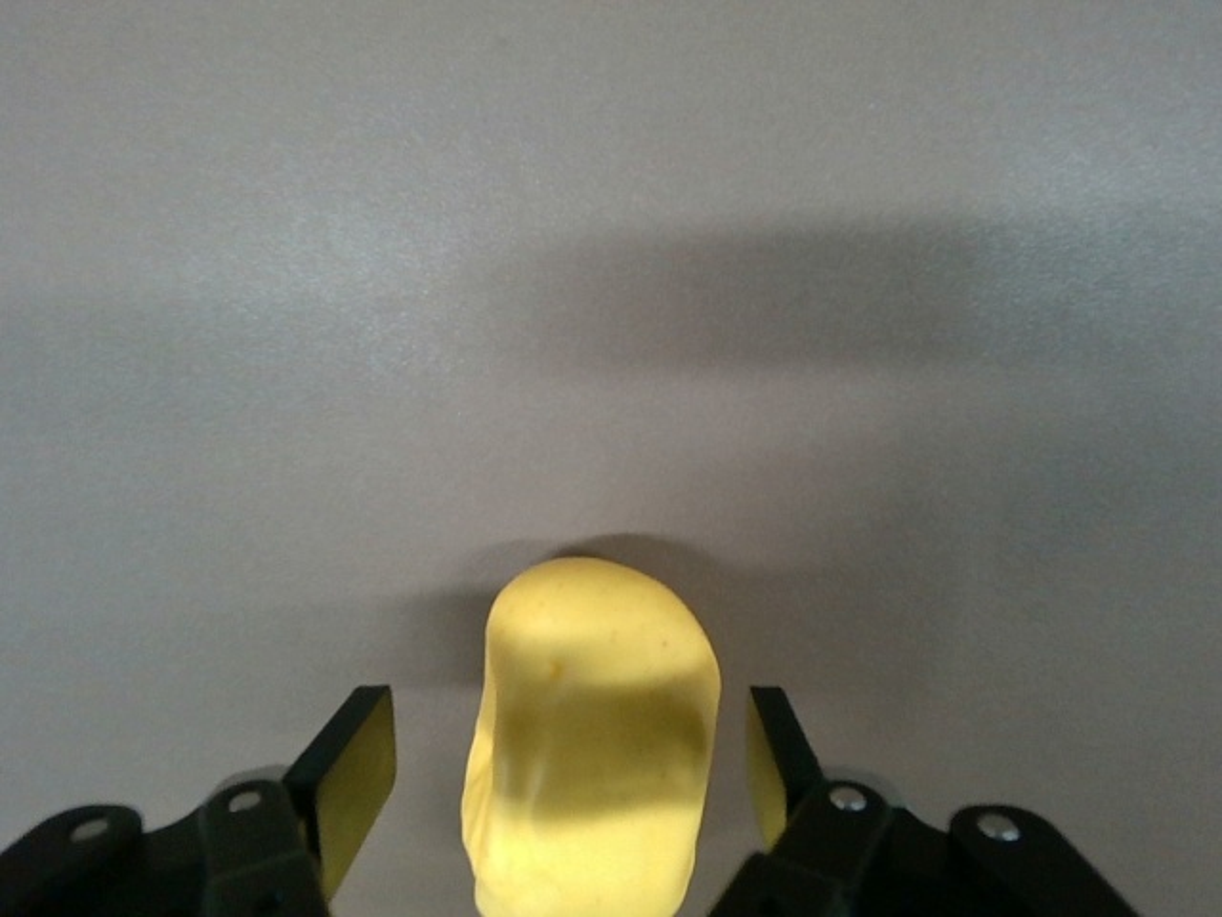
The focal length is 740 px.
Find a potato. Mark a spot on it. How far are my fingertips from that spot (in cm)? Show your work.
Where the fingertips would meet: pixel (570, 746), depth ≈ 16.4 cm
Potato: pixel (590, 746), depth ≈ 15.5 cm
Forward = object depth - fingertip depth = 15.5 - 16.4 = -0.9 cm
Right of the fingertips ≈ 0.5 cm
Down from the fingertips ≈ -0.4 cm
Total distance = sqrt(forward^2 + right^2 + down^2) = sqrt((-0.9)^2 + 0.5^2 + (-0.4)^2) = 1.1 cm
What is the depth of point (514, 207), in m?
0.172
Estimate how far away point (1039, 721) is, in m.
0.194
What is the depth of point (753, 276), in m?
0.172
